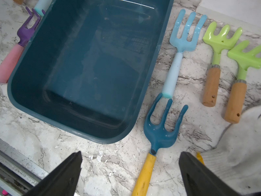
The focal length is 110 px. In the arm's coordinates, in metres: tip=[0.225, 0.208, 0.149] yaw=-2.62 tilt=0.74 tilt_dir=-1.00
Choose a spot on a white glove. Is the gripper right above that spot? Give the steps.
White glove: pixel (249, 144)
Going straight down, the gripper lands at: (130, 142)
Gap right in the picture ≈ 0.227 m
Gap up in the picture ≈ 0.002 m
Picture right, in the arm's axes = (cos(yaw), sin(yaw)) = (cos(-2.62), sin(-2.62)) = (-0.867, -0.498)
Picture up, in the arm's axes = (-sin(yaw), cos(yaw)) = (0.498, -0.867)
Move = gap right × picture right + gap up × picture up = 0.227 × (-0.867, -0.498) + 0.002 × (0.498, -0.867) = (-0.196, -0.115) m
Target = tip + move = (0.225, 0.208) + (-0.196, -0.115) = (0.029, 0.093) m
Distance to move = √((-0.196)² + (-0.115)²) = 0.227 m
Lined up (within 0.02 m)? 0.227 ≥ 0.02, so no
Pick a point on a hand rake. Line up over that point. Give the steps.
Hand rake: pixel (159, 134)
Going straight down, the gripper lands at: (130, 142)
Gap right in the picture ≈ 0.058 m
Gap up in the picture ≈ 0.016 m
Picture right, in the arm's axes = (cos(yaw), sin(yaw)) = (cos(-2.62), sin(-2.62)) = (-0.867, -0.498)
Picture up, in the arm's axes = (-sin(yaw), cos(yaw)) = (0.498, -0.867)
Move = gap right × picture right + gap up × picture up = 0.058 × (-0.867, -0.498) + 0.016 × (0.498, -0.867) = (-0.042, -0.043) m
Target = tip + move = (0.225, 0.208) + (-0.042, -0.043) = (0.183, 0.165) m
Distance to move = √((-0.042)² + (-0.043)²) = 0.060 m
Lined up already (within 0.02 m)? 0.060 ≥ 0.02, so no
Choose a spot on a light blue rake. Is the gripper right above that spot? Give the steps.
Light blue rake: pixel (181, 38)
Going straight down, the gripper lands at: (130, 142)
Gap right in the picture ≈ 0.125 m
Gap up in the picture ≈ 0.227 m
Picture right, in the arm's axes = (cos(yaw), sin(yaw)) = (cos(-2.62), sin(-2.62)) = (-0.867, -0.498)
Picture up, in the arm's axes = (-sin(yaw), cos(yaw)) = (0.498, -0.867)
Move = gap right × picture right + gap up × picture up = 0.125 × (-0.867, -0.498) + 0.227 × (0.498, -0.867) = (0.005, -0.259) m
Target = tip + move = (0.225, 0.208) + (0.005, -0.259) = (0.230, -0.051) m
Distance to move = √(0.005² + (-0.259)²) = 0.259 m
Lined up (within 0.02 m)? 0.259 ≥ 0.02, so no
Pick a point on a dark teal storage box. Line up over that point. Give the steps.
Dark teal storage box: pixel (80, 68)
Going straight down, the gripper lands at: (130, 142)
Gap right in the picture ≈ -0.124 m
Gap up in the picture ≈ 0.158 m
Picture right, in the arm's axes = (cos(yaw), sin(yaw)) = (cos(-2.62), sin(-2.62)) = (-0.867, -0.498)
Picture up, in the arm's axes = (-sin(yaw), cos(yaw)) = (0.498, -0.867)
Move = gap right × picture right + gap up × picture up = -0.124 × (-0.867, -0.498) + 0.158 × (0.498, -0.867) = (0.186, -0.075) m
Target = tip + move = (0.225, 0.208) + (0.186, -0.075) = (0.411, 0.133) m
Distance to move = √(0.186² + (-0.075)²) = 0.201 m
Lined up already (within 0.02 m)? 0.201 ≥ 0.02, so no
